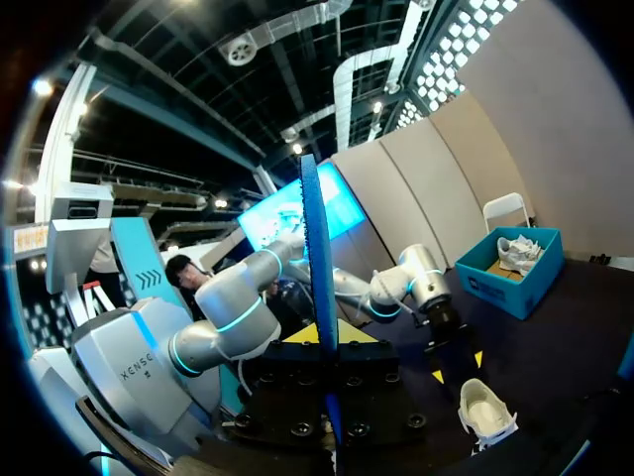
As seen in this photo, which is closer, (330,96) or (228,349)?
(228,349)

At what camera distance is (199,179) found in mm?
4364

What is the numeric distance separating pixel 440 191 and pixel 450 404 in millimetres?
2330

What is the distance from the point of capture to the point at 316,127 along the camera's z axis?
534.0 cm

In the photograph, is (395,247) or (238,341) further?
(395,247)

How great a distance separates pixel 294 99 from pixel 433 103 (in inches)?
133.67

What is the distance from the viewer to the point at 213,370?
452 millimetres

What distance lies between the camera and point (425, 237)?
7.173 feet

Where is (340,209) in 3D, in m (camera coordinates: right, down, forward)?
(0.082, -0.311, 1.888)

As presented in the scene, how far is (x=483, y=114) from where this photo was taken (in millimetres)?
1292

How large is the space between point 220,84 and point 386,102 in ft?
14.364

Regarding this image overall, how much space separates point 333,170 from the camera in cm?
185.9

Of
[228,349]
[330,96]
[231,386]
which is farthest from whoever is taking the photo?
[330,96]

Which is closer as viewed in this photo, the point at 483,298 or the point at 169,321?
the point at 169,321

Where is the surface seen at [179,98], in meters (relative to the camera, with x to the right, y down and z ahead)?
(-2.821, -2.702, 2.377)

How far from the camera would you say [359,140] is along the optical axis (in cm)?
612.1

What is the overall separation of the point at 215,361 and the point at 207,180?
551.1 centimetres

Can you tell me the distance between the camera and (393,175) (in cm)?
214.6

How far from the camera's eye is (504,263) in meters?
0.625

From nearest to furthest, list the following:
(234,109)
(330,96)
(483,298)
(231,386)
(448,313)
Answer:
1. (448,313)
2. (483,298)
3. (231,386)
4. (234,109)
5. (330,96)

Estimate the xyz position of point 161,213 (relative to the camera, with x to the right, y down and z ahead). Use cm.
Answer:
(-446.7, -79.5, 412.7)

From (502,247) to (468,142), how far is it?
181.3cm

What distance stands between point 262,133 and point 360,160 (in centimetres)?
404.7
